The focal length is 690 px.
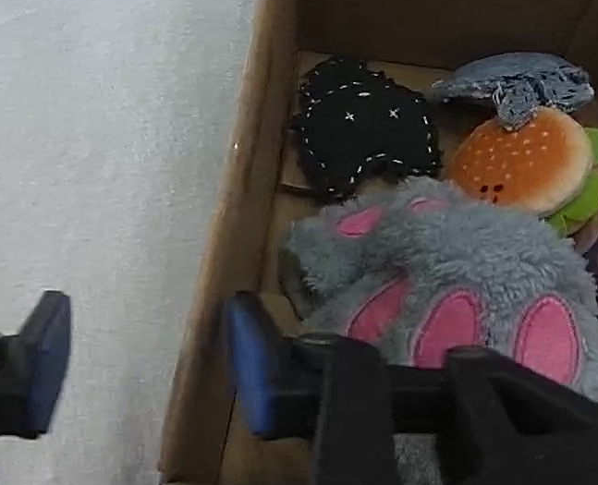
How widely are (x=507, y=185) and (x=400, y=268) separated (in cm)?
5.2

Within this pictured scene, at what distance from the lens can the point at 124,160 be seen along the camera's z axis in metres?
0.29

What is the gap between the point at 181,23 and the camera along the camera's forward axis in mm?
318

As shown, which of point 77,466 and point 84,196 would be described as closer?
point 77,466

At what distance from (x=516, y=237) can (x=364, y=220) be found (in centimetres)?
5.9

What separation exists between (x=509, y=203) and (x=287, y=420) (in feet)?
0.46

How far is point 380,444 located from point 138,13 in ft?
0.96

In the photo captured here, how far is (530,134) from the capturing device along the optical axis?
0.725ft

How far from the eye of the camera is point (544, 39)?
0.26 meters

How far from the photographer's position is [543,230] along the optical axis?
0.17 meters

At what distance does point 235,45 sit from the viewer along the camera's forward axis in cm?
31.1

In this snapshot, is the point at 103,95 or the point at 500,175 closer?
the point at 500,175

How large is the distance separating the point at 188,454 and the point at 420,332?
0.224 feet

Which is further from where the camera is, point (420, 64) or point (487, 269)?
point (420, 64)

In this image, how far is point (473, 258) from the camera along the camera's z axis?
6.82 inches

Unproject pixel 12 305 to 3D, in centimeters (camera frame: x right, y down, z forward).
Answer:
(-11.3, 2.7, 25.9)

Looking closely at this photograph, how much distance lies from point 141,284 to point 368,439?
196 millimetres

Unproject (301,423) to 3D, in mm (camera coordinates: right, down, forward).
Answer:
(1, 27, 102)

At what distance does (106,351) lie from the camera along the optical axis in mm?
252

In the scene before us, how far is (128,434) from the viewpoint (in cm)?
24.0

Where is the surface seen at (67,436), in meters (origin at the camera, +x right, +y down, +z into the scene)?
(-0.082, 0.074, 0.238)

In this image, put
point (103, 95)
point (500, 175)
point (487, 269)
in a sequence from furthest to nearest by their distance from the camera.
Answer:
1. point (103, 95)
2. point (500, 175)
3. point (487, 269)

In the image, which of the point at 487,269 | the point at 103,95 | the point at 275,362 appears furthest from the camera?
the point at 103,95
